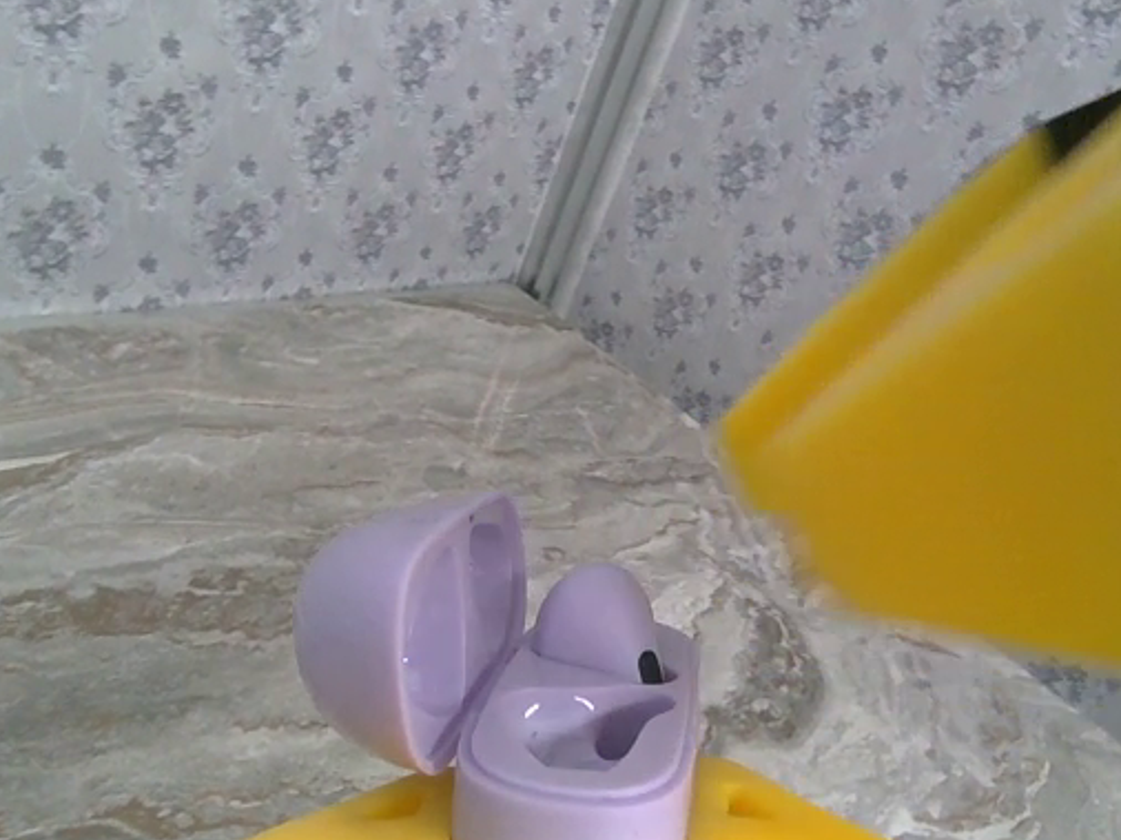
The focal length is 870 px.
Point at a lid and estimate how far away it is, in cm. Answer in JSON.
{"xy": [410, 608], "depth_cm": 7.3}
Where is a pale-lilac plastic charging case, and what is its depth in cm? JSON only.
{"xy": [424, 668], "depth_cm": 7.7}
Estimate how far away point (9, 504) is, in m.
0.368
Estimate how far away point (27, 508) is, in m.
0.370
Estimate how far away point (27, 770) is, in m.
0.283
